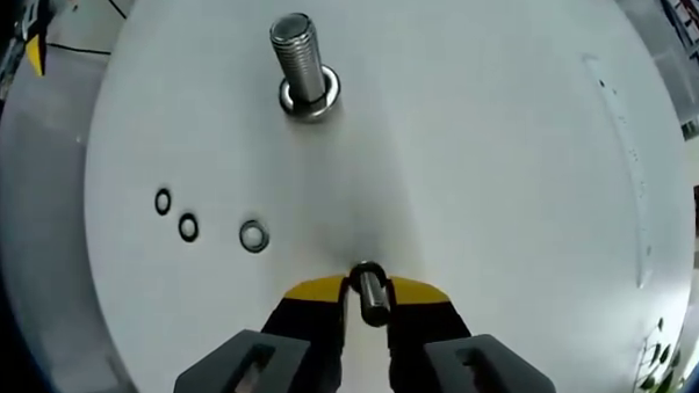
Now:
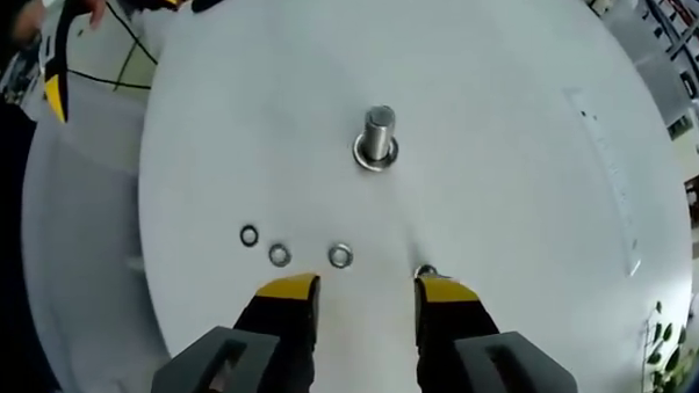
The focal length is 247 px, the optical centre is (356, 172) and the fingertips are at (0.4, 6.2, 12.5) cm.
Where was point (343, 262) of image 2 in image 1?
[257, 244]
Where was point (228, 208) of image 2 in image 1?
[157, 172]
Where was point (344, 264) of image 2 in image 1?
[258, 247]
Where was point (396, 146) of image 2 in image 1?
[338, 86]
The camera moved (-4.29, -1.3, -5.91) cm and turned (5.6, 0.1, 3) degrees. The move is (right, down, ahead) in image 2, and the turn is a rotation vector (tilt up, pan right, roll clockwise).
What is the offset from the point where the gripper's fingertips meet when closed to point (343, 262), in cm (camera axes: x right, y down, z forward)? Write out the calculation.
Match in image 1: (257, 244)
Lens distortion: small
With the camera's turn undone = (257, 244) rotated by (-5.6, -0.1, -3) degrees = (258, 276)
Parallax in x = 258 − 343 = -85 px
Pixels from centre = 258 − 356 = -98 px
Depth = (focal length × move right − pixels from centre × move ahead) / parallax = (247 × (-4.29) − (-98) × (-5.91)) / (-85) = (-1059.63 − 579.18) / (-85) = -1638.81 / (-85) = 19.3 cm
Right of the camera ≈ -1.0 cm
Down from the camera ≈ 7.4 cm
Offset = (right, down, depth) − fingertips = (-1.0, 7.4, 19.3) − (0.4, 6.2, 12.5) = (-1.4, 1.2, 6.8) cm
Would the fingertips close on that exact spot? no
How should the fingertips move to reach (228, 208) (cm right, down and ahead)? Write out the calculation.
Match in image 1: (157, 172)
Lens distortion: too large to triangulate
Depth ≈ 19.6 cm
Right of the camera ≈ -11.3 cm
Down from the camera ≈ 3.1 cm
Offset = (right, down, depth) − fingertips = (-11.3, 3.1, 19.6) − (0.4, 6.2, 12.5) = (-11.7, -3.1, 7.1) cm
Would the fingertips close on that exact spot? no
